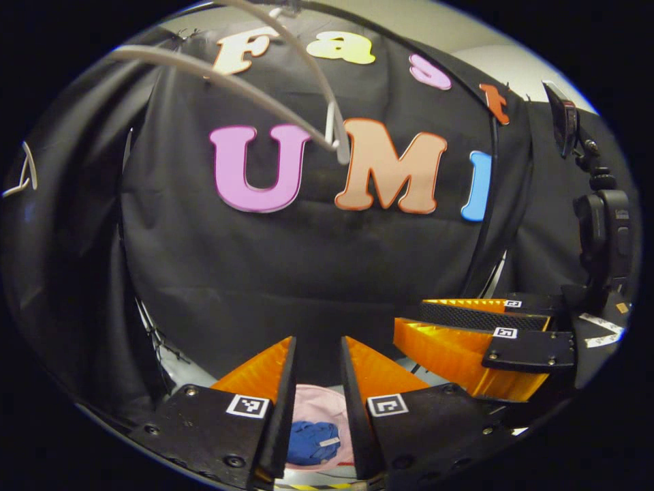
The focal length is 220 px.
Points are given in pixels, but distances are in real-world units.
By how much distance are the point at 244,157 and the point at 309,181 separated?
0.195 meters

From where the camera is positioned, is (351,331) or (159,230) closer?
(159,230)

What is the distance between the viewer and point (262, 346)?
70.8 centimetres

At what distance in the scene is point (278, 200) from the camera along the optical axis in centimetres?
55.7

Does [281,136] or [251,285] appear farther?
[251,285]

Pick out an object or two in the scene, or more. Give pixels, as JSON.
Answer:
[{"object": "bare white hanger", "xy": [264, 95]}, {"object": "blue clothes", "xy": [310, 440]}, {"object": "pink laundry hamper", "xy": [319, 404]}]

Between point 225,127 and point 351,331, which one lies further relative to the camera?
point 351,331

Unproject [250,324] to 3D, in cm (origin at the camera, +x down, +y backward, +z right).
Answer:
(31.0, -67.0, -26.2)

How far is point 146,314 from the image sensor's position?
608 mm

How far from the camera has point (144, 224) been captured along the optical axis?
1.726 feet

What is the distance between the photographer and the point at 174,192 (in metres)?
0.518

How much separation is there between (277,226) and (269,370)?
0.512 m

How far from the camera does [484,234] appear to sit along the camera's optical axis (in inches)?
12.13

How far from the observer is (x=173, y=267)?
570 millimetres

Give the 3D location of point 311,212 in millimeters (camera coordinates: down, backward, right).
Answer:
(-101, -579, -41)

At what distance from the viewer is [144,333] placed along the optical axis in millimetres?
516

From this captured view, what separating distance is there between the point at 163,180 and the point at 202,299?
18.02 inches

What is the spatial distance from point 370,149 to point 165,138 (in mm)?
632
